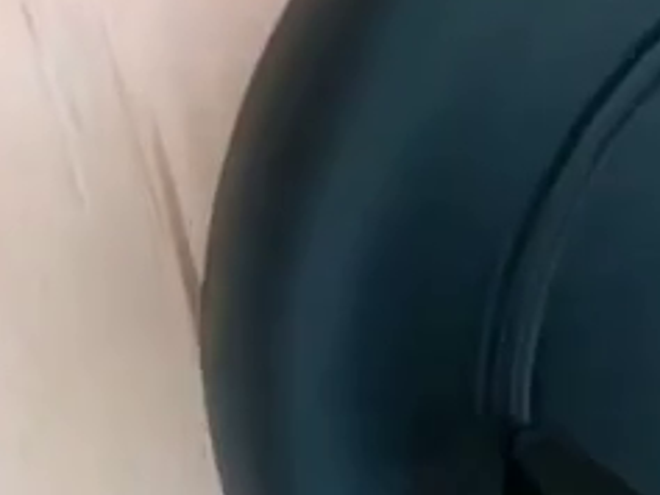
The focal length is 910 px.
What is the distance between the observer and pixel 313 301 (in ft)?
0.371

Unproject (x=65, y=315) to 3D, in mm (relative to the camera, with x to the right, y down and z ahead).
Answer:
(-36, 10, 129)

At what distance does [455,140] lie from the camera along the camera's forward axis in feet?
0.361

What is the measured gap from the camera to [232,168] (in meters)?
0.120

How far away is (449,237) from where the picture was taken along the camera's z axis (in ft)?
0.365

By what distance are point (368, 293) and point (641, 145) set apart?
39 mm

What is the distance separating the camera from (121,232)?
0.418 feet

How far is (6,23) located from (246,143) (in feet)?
0.119

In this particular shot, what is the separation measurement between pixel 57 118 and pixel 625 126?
0.075 meters

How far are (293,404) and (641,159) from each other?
0.054 m

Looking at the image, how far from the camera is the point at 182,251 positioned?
0.127 metres

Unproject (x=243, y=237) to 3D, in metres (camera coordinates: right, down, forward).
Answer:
(-0.011, -0.001, 0.117)

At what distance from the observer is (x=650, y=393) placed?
113 millimetres

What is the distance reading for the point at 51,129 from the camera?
0.126 m

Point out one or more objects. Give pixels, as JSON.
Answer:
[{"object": "raised foot ring", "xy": [502, 387]}]
